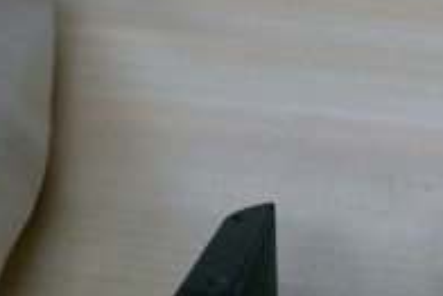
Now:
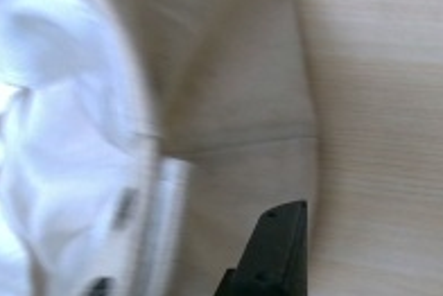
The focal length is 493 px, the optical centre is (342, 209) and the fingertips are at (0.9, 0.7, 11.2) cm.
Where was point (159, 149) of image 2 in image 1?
out of view
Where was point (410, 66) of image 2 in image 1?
[204, 113]
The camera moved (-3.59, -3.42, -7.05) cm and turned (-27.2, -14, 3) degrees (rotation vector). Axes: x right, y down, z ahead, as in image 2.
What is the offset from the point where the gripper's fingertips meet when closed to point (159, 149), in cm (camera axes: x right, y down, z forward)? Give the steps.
Match in image 1: out of view, so can't triangulate
Estimated depth ≈ 12.9 cm
Right of the camera = (x - centre x) · depth / focal length = (159 - 342) · 12.9 / 493 = -4.8 cm
Down from the camera = (y - centre y) · depth / focal length = (149 - 209) · 12.9 / 493 = -1.6 cm
Offset = (right, down, depth) - fingertips = (-4.8, -1.6, 12.9) - (0.9, 0.7, 11.2) = (-5.7, -2.3, 1.7) cm
If I closed now, would that point be between the fingertips? no
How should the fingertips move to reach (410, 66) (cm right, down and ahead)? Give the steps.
Match in image 1: (204, 113)
Lens distortion: small
Corrected for the turn = (204, 113) rotated by (27.2, 14, -3) degrees = (300, -162)
Shift in y = -162 - 66 = -228 px
Pixels from centre = -162 - 209 = -371 px
Depth = (focal length · move down - pixels from centre · move ahead) / shift = (493 · (-3.42) - (-371) · (-7.05)) / (-228) = (-1686.06 - 2615.55) / (-228) = -4301.61 / (-228) = 18.9 cm
Right of the camera = (x - centre x) · depth / focal length = (410 - 342) · 18.9 / 493 = 2.6 cm
Down from the camera = (y - centre y) · depth / focal length = (66 - 209) · 18.9 / 493 = -5.5 cm
Offset = (right, down, depth) - fingertips = (2.6, -5.5, 18.9) - (0.9, 0.7, 11.2) = (1.7, -6.2, 7.7) cm
If I closed now, would that point be between the fingertips? no
